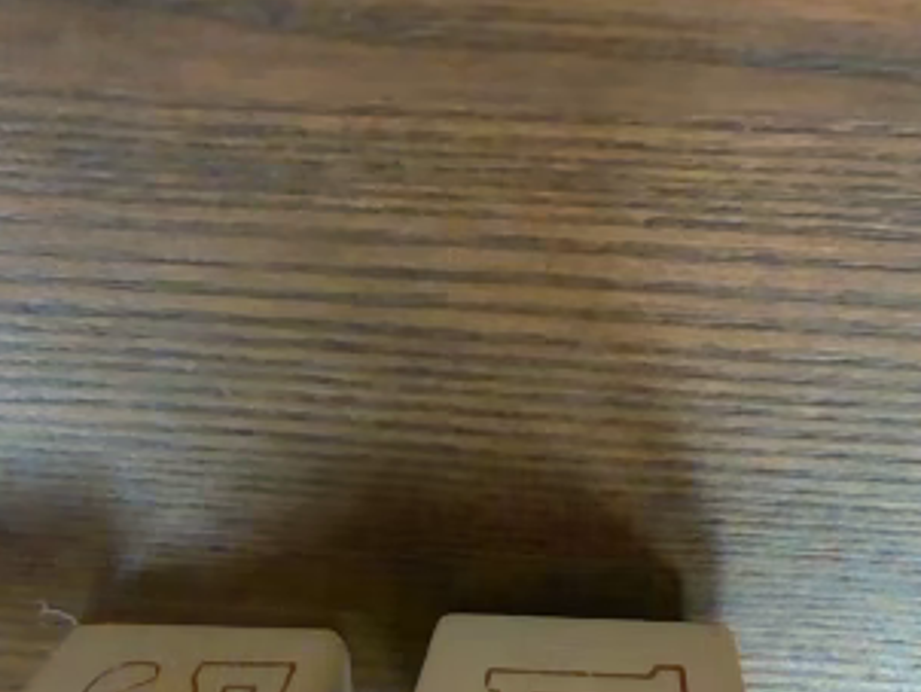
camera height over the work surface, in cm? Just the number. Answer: 9.3
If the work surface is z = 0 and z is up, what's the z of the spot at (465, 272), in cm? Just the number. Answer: 0.0
